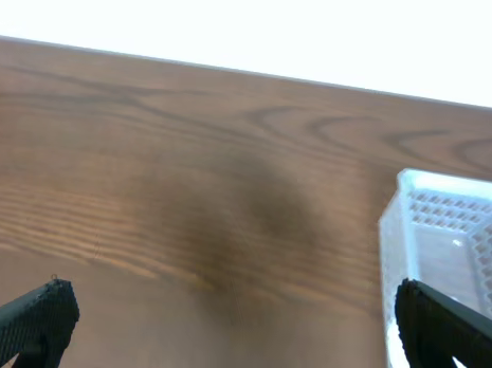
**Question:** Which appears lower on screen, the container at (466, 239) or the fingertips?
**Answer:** the fingertips

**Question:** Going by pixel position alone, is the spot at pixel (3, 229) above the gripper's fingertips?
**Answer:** yes

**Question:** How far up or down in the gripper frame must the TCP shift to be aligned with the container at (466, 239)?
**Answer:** down: 0.170 metres

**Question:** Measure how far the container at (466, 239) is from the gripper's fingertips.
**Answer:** 0.417 metres

